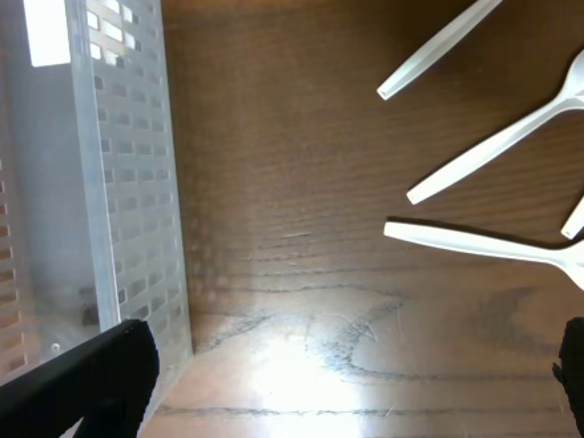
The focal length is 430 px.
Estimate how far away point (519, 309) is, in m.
0.256
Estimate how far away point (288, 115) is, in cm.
25.7
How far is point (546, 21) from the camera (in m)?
0.244
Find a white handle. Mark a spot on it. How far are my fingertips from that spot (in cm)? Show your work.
Where the fingertips would meet: pixel (349, 355), depth: about 9.5 cm
White handle: pixel (474, 159), depth: about 25.0 cm
Ahead = object depth - fingertip depth = 25.0 - 9.5 = 15.5 cm
Right of the fingertips: about 7.2 cm
Down from the fingertips: about -5.6 cm
Total distance = sqrt(ahead^2 + right^2 + down^2) = sqrt(15.5^2 + 7.2^2 + (-5.6)^2) = 18.0 cm
